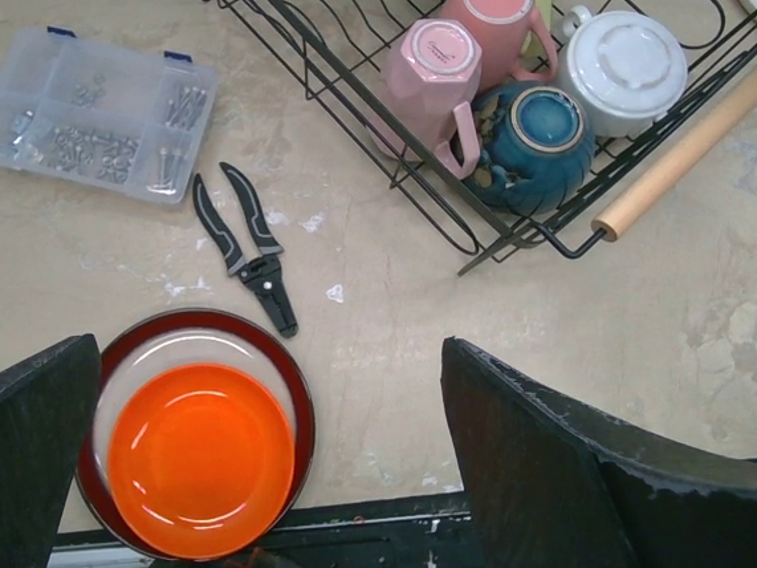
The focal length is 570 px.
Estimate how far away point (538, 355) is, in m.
0.512
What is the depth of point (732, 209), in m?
0.546
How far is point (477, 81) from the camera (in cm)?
44.5
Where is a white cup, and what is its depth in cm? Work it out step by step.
Location: (622, 71)
Edges: (559, 68), (686, 78)
Size in pixels = √((686 - 559)² + (78 - 68)²) = 127 px
Physical size ≈ 10.9 cm
Depth = focal length × physical size / size in pixels = 570 × 10.9 / 127 = 48.9 cm
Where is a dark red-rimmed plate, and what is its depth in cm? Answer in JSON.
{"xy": [184, 319], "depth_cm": 50.0}
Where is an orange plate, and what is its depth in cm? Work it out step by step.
Location: (200, 442)
Edges: (108, 461), (293, 461)
Size in pixels = 293 - 108 = 185 px
Physical size ≈ 15.2 cm
Depth = focal length × physical size / size in pixels = 570 × 15.2 / 185 = 46.8 cm
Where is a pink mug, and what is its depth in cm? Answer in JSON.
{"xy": [489, 3], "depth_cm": 45.5}
